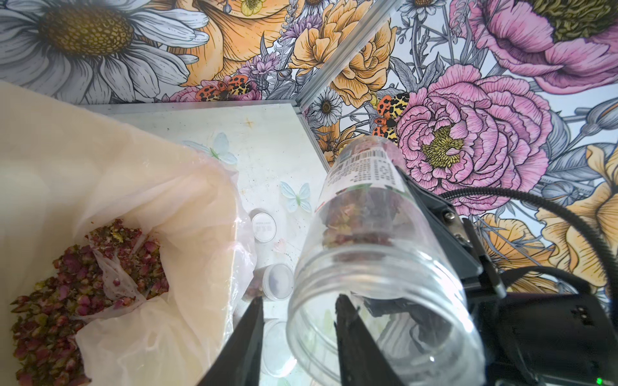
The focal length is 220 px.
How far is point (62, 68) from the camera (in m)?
0.330
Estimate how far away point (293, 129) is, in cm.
70.7
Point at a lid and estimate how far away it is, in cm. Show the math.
Location: (262, 221)
Opposite edges: (261, 212), (267, 241)
Apparent span = sqrt((267 - 261)^2 + (241 - 212)^2) = 30 px
Actual span ≈ 6.5 cm
Distance from the camera = focal length * actual span / apparent span = 220 * 6.5 / 30 = 47.7 cm
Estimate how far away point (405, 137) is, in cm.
62.5
